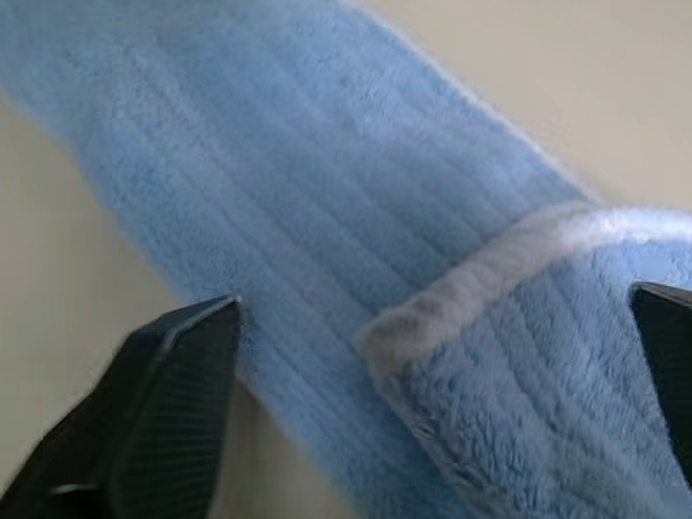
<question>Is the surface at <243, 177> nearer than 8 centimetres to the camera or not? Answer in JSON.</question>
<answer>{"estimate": false}</answer>
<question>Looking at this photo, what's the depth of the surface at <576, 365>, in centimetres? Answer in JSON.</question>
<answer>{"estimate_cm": 9.9}</answer>
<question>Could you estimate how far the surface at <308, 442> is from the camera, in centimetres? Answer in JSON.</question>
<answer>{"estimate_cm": 10.3}</answer>
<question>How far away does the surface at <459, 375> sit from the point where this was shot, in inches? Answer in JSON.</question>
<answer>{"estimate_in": 3.7}</answer>
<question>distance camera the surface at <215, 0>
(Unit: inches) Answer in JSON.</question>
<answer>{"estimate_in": 6.9}</answer>
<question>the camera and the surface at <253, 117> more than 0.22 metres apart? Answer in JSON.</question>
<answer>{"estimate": false}</answer>
